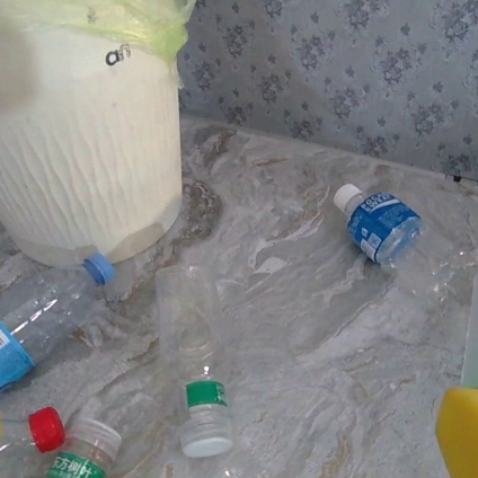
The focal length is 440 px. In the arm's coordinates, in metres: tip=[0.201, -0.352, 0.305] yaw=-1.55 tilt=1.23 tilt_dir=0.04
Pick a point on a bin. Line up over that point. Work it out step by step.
Bin: pixel (59, 145)
Where the gripper would land: below the picture
Offset right in the picture ≈ -0.131 m
Offset up in the picture ≈ 0.272 m
Picture right, in the arm's axes = (cos(yaw), sin(yaw)) = (cos(-1.55), sin(-1.55)) = (0.021, -1.000)
Picture up, in the arm's axes = (-sin(yaw), cos(yaw)) = (1.000, 0.021)
Move = offset right * picture right + offset up * picture up = -0.131 * (0.021, -1.000) + 0.272 * (1.000, 0.021) = (0.269, 0.137) m
Target = tip + move = (0.201, -0.352) + (0.269, 0.137) = (0.470, -0.215) m
Distance to move = sqrt(0.269^2 + 0.137^2) = 0.302 m
Lined up before moving (within 0.02 m)? 0.302 >= 0.02, so no
